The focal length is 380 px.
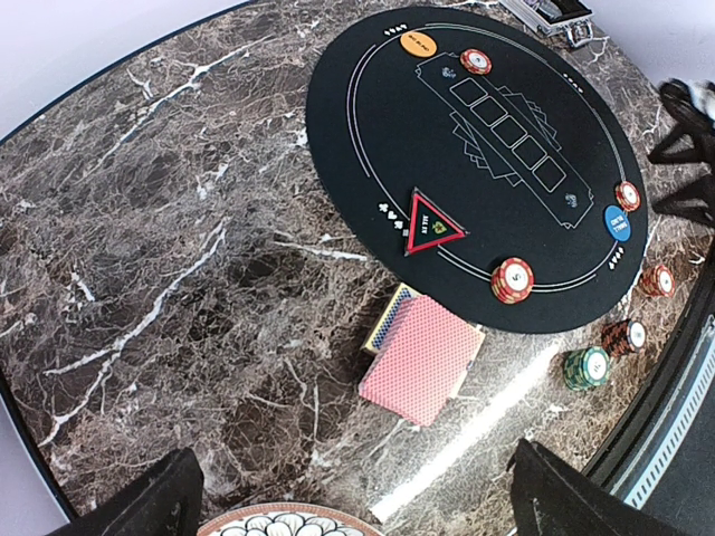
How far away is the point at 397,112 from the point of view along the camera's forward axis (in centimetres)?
40.0

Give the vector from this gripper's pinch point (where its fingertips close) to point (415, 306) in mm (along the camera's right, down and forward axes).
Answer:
(52, -24, 212)

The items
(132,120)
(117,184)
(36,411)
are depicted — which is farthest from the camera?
(132,120)

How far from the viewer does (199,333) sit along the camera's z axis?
1.012 feet

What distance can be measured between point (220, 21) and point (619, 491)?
761 mm

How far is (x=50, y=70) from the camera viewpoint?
32.7 centimetres

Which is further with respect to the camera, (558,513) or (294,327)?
(294,327)

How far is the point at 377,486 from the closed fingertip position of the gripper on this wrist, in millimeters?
240

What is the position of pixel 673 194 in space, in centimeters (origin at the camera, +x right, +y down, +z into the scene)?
(32.4, -7.4, 28.1)

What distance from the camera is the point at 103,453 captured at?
0.866 ft

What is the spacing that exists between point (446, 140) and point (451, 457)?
0.324 metres

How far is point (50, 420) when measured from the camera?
0.860 feet

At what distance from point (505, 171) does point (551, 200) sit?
0.216 ft

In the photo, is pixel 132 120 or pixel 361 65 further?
pixel 361 65

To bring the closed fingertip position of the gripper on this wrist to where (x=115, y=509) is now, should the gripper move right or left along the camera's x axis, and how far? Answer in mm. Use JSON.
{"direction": "left", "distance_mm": 49}

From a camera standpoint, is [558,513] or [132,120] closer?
[558,513]

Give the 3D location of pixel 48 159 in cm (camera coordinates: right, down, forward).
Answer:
(-33.8, -12.5, 32.9)

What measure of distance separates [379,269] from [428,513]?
229 mm

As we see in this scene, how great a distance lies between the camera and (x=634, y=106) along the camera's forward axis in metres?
0.500

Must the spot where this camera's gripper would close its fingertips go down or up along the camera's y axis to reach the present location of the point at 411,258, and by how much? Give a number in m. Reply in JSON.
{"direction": "up", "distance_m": 0.064}

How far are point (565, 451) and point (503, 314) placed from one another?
0.540 ft

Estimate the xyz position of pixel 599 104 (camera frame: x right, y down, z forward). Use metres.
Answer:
(0.395, -0.259, 0.474)

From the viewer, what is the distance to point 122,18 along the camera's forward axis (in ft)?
1.124

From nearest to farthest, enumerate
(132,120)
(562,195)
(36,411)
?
1. (36,411)
2. (132,120)
3. (562,195)

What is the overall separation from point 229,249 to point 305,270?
7.1 centimetres

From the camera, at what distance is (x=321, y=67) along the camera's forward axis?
1.329ft

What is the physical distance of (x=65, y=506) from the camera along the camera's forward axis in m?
0.241
